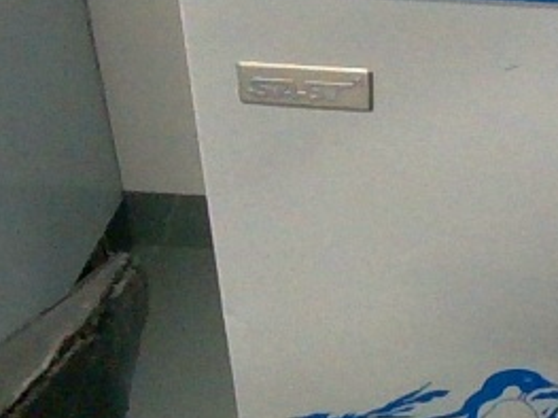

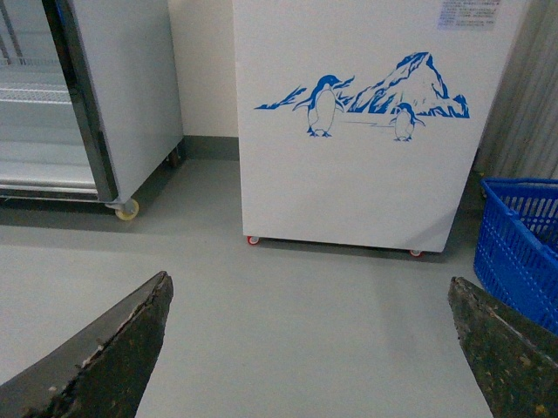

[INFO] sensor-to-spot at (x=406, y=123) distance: 27.3 in
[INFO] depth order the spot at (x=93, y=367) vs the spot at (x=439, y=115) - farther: the spot at (x=439, y=115)
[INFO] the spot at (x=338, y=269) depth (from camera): 34.5 in
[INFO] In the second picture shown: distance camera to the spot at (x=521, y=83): 40.7 in
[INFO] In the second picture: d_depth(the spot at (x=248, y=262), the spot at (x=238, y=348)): 7.6 in
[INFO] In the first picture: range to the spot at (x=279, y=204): 19.3 in
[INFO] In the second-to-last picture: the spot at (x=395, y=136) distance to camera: 17.5 in
